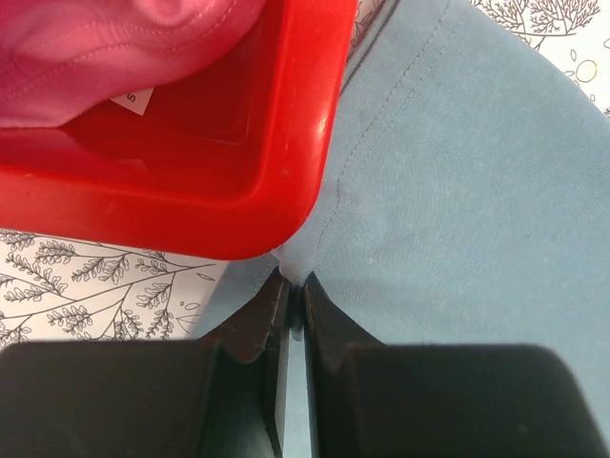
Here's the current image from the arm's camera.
**Using depth, how far is the surface at (479,86) from the surface at (491,397)? In centimeters, please. Use a full sentence.**
The vector from the surface at (479,86) to the surface at (491,397) has a length of 15.1 centimeters.

**Using depth, how far is the surface at (125,299) from the surface at (60,150)? In centimeters, please. Use a full sentence.**
The vector from the surface at (125,299) to the surface at (60,150) has a length of 8.6 centimeters.

**Using depth, how far is the surface at (333,251) from the surface at (492,307)? In centimeters, please. Use a full sentence.**
The vector from the surface at (333,251) to the surface at (492,307) has a length of 8.7 centimeters.

**Is the surface at (479,86) less than 10 centimeters from the camera?**
no

**If I'm looking through this camera, how far away is the surface at (125,299)? In centimeters, please. Use a full sentence.**
The surface at (125,299) appears at a camera distance of 16.7 centimeters.

